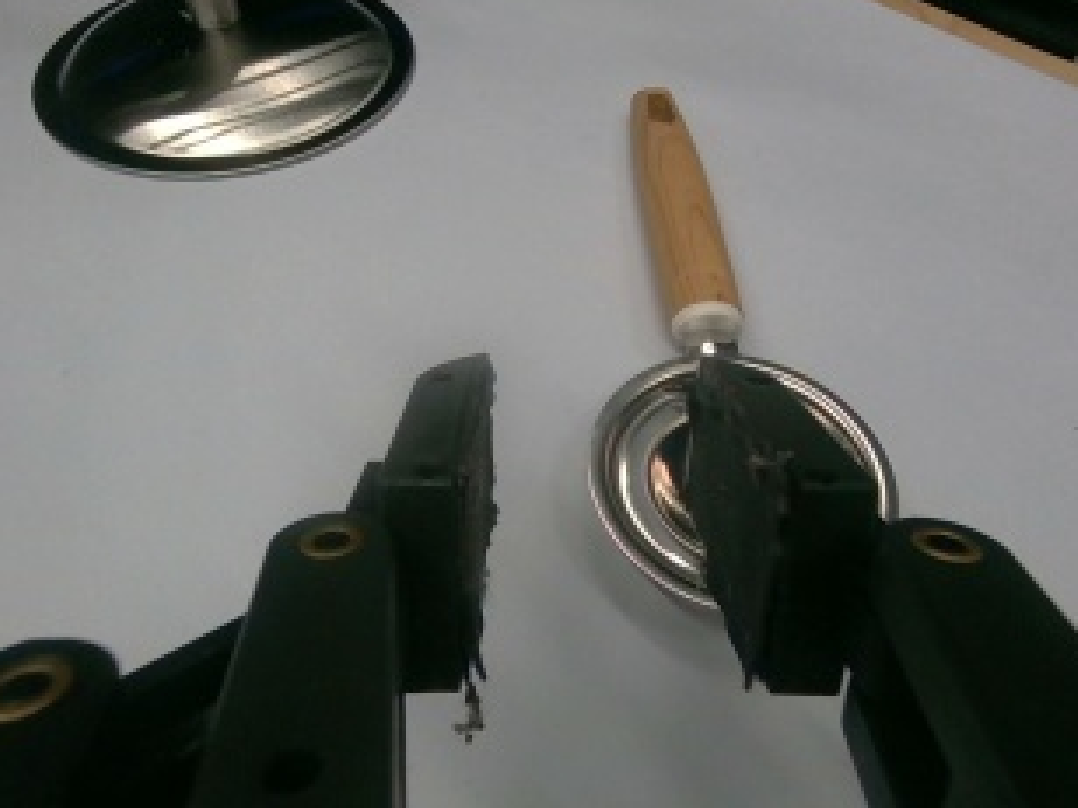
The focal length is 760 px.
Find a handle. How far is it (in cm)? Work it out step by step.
Pixel: (691, 253)
Edges: (648, 226), (713, 210)
Size in the image = √((713 − 648)² + (226 − 210)²) = 67 px
Actual size ≈ 2.0 cm
Depth = focal length × actual size ÷ size in the image = 760 × 2.0 ÷ 67 = 22.7 cm
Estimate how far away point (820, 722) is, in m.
0.162
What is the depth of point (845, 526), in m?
0.073
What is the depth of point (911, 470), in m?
0.200
